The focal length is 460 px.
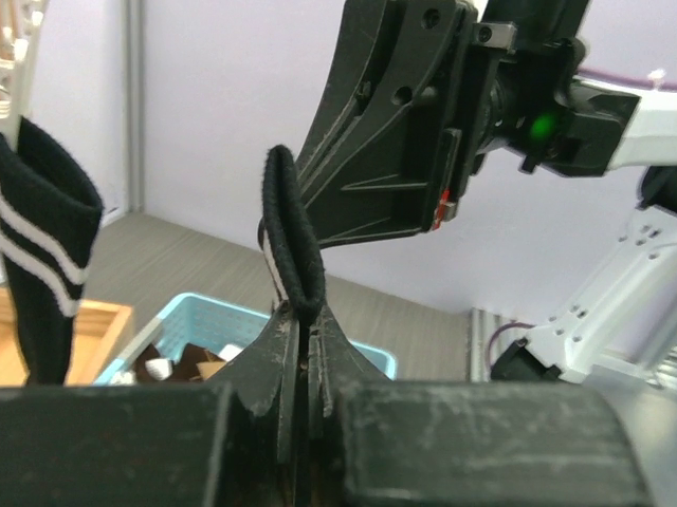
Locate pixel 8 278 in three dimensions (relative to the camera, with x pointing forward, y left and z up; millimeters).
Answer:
(189, 144, -11)

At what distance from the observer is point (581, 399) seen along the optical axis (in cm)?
3.5

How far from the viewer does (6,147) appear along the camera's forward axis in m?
0.157

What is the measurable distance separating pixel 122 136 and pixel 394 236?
0.819 metres

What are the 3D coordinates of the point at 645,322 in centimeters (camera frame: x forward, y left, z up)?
(78.9, -51.1, -11.6)

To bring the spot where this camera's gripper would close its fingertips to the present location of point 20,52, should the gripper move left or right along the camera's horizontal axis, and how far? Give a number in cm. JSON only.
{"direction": "left", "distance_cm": 9.7}

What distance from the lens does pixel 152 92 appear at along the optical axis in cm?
84.6

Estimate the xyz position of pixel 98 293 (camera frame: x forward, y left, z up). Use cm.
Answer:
(68.5, 37.3, -6.2)

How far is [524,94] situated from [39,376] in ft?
0.996

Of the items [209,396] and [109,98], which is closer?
[209,396]

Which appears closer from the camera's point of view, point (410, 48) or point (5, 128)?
point (5, 128)

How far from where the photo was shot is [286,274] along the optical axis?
0.124 metres

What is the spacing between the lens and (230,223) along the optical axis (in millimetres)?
913

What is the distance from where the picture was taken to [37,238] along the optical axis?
0.164 meters

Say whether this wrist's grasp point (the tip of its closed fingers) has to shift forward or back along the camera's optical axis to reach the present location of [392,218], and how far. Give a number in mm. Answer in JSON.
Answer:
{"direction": "forward", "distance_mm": 69}

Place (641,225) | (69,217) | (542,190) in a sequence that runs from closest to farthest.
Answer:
(69,217) < (641,225) < (542,190)

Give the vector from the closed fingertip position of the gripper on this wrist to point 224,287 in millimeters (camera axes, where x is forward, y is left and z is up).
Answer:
(618, 182, -40)

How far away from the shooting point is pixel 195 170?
890 millimetres

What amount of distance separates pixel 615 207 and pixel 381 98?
2.236 ft

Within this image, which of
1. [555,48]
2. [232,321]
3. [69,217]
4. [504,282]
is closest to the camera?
[69,217]

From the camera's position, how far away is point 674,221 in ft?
1.501

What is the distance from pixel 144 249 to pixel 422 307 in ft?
1.707

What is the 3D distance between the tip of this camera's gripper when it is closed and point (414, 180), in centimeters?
9.3

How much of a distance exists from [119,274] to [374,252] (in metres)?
0.453

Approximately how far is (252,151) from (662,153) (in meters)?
0.640

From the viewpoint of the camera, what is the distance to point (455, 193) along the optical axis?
22.1 cm

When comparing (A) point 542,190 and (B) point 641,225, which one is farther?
(A) point 542,190
